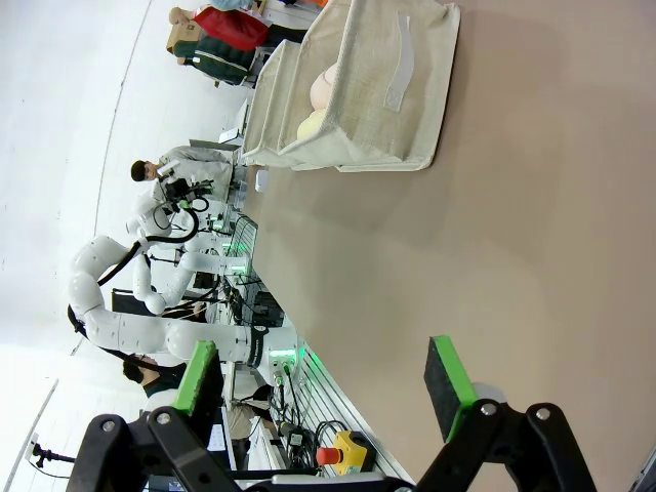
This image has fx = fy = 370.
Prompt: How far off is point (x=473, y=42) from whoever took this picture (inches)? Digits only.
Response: 13

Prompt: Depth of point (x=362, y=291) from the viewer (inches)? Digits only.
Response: 20

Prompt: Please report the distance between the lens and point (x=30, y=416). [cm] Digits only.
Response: 249

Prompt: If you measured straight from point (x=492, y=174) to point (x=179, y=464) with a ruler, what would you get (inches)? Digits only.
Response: 13

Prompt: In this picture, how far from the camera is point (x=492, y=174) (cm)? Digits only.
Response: 31

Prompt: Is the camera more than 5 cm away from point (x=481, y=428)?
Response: Yes.

